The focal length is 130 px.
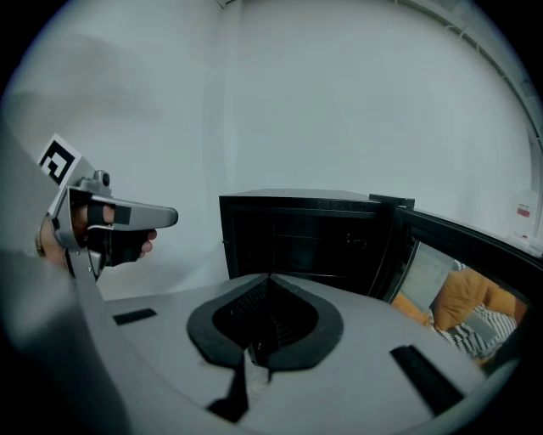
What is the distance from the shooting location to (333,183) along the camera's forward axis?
0.514m

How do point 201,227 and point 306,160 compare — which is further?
point 201,227

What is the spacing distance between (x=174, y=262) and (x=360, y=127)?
39.53 inches

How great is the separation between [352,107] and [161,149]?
810mm

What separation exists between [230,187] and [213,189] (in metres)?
0.089

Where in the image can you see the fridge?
[297,239]

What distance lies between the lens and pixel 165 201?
446 mm

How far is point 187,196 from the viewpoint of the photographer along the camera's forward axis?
0.558 metres

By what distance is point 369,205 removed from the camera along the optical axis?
0.201 m

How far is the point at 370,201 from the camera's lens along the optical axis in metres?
0.202

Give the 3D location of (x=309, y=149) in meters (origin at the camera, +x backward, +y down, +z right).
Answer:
(-0.504, -0.272, 0.161)

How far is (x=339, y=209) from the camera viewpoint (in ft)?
0.713

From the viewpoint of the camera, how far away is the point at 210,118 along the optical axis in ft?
1.738

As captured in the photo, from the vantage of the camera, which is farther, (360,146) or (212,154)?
(212,154)

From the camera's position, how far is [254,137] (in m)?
0.545

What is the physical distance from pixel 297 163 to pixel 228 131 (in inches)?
15.00

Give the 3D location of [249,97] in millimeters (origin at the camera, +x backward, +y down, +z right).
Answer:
(-491, -562, -104)

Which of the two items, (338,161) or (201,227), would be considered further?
(201,227)
